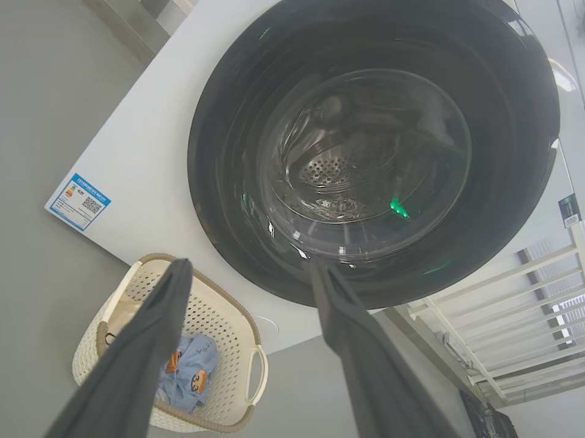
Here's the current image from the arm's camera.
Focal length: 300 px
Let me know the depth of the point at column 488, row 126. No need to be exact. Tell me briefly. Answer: The depth is 39 cm.
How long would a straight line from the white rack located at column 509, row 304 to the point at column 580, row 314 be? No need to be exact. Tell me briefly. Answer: Straight line: 31 cm.
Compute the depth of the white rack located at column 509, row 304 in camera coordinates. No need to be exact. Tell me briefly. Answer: The white rack located at column 509, row 304 sits about 161 cm away.
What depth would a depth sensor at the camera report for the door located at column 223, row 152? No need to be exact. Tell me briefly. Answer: Maybe 38 cm.
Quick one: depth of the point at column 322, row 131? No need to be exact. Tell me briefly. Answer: About 45 cm.
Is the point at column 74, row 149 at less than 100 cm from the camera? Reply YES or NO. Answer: YES
